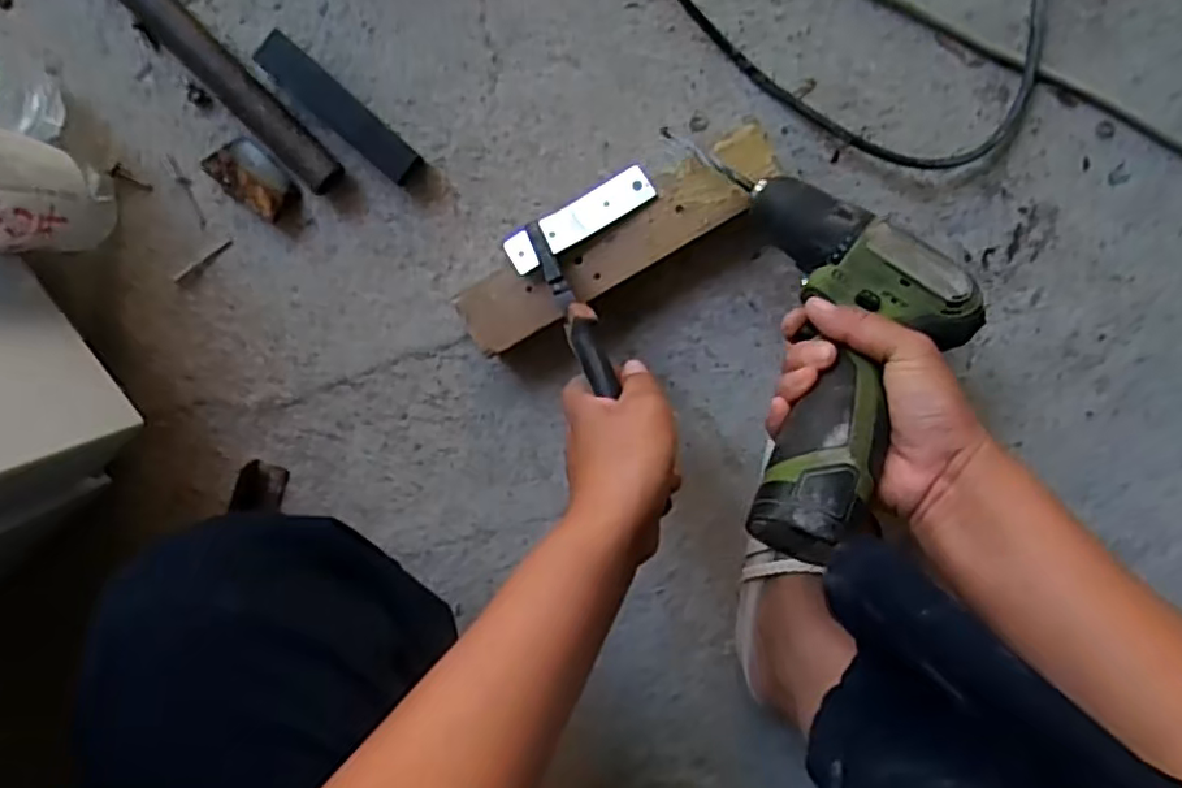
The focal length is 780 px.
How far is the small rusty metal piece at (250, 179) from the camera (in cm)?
53.6
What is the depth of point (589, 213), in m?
0.500
